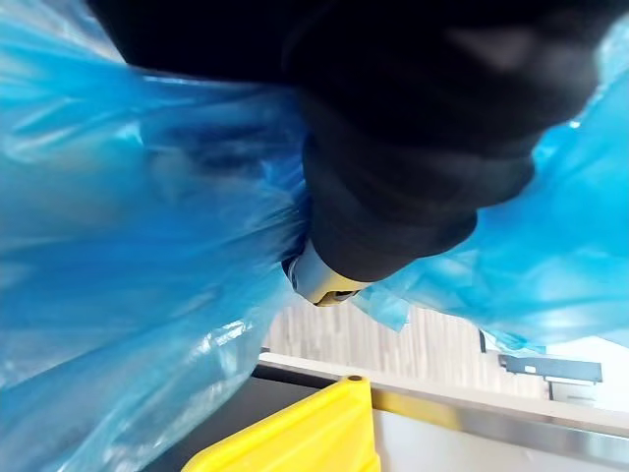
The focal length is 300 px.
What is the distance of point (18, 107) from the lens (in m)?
0.079

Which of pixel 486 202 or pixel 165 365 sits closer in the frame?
pixel 486 202

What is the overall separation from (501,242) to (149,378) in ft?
0.529

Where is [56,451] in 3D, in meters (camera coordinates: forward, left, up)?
(0.114, 0.103, -0.080)

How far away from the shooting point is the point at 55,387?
109 mm

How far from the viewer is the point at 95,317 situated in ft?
0.358

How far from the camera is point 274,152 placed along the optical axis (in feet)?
0.340

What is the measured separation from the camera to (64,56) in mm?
80

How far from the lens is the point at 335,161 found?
70mm

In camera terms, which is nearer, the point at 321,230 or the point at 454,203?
the point at 454,203

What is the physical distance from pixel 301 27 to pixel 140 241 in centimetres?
9.0

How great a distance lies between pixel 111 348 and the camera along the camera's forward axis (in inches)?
4.61

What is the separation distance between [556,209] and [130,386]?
0.185 metres

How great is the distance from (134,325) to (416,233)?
11.3 cm

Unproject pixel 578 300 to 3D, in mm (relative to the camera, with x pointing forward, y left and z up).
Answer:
(120, -104, -22)

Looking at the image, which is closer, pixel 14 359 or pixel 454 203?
pixel 454 203

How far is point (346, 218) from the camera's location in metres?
0.082
